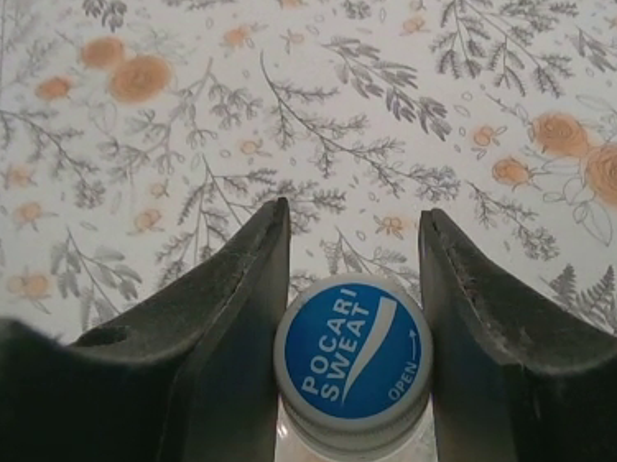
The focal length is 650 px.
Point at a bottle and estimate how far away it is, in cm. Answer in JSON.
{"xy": [367, 323], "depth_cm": 11.6}
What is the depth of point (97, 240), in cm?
34.0
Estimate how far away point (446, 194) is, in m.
0.341
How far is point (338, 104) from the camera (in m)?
0.385
